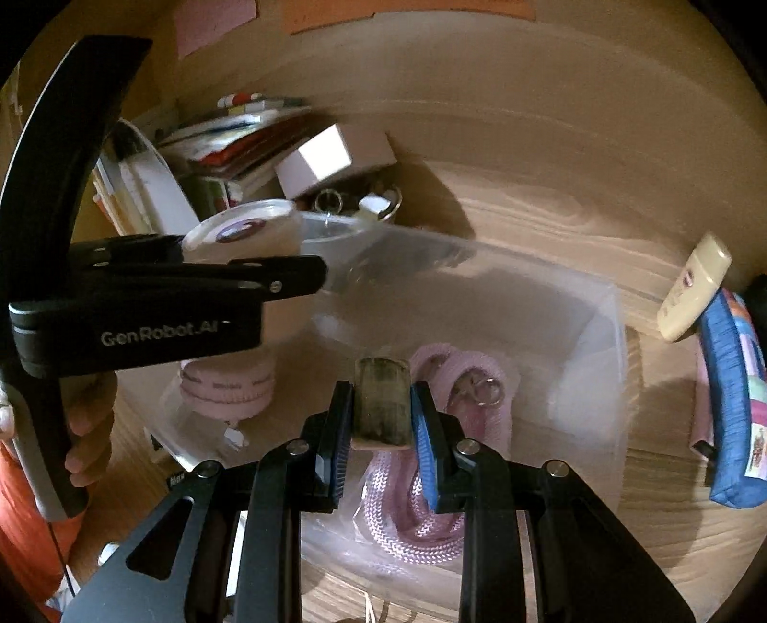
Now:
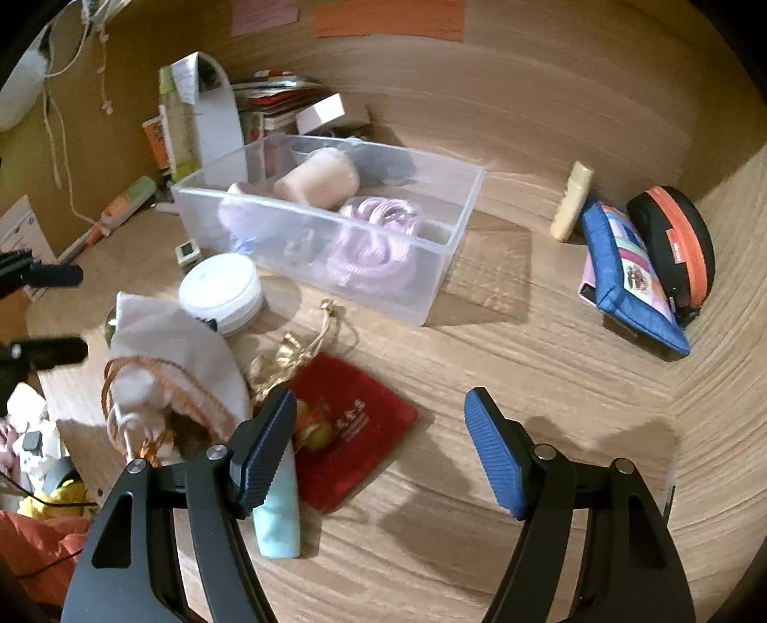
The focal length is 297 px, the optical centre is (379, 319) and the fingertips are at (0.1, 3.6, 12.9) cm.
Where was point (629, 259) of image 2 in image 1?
[758, 422]
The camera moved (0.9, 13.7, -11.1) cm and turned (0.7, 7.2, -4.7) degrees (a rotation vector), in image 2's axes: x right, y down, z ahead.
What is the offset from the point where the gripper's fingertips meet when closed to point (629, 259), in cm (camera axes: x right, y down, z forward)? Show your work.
In image 1: (758, 422)
Lens distortion: too large to triangulate
Estimated depth ≈ 18.7 cm
Right of the camera ≈ 21.8 cm
Down from the camera ≈ -5.2 cm
From the fingertips = (right, down, depth) - fingertips = (21.8, -5.2, 18.7) - (0.1, 3.6, 12.9) = (21.7, -8.8, 5.8) cm
If I closed now, would that point be between the fingertips? no
